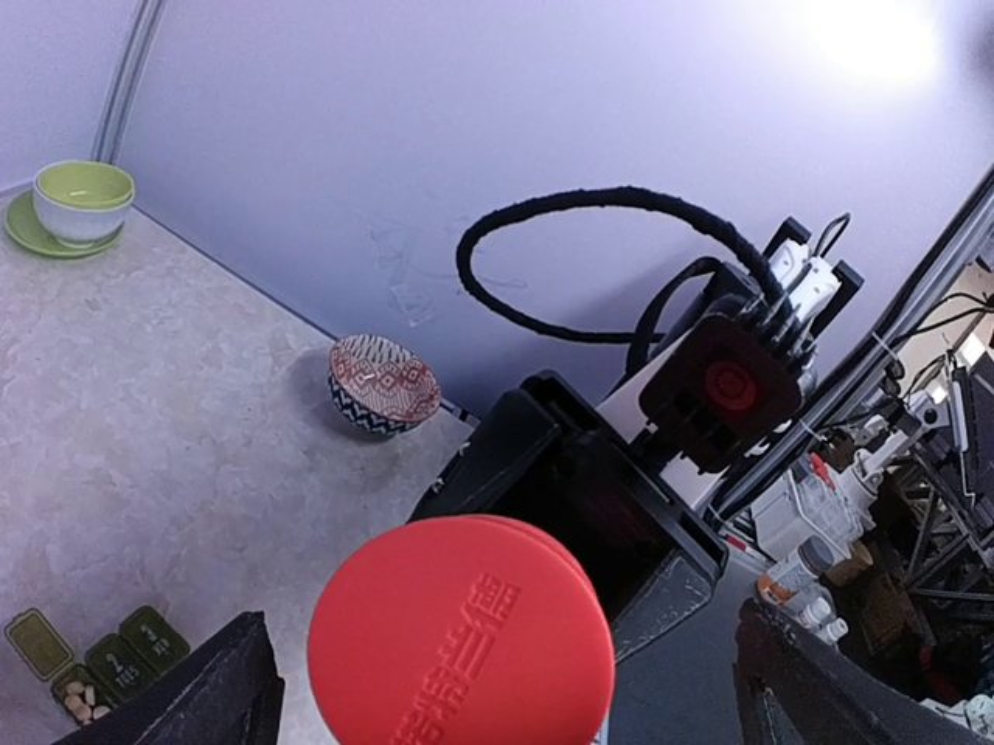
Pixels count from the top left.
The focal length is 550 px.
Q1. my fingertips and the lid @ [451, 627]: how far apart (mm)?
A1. 20

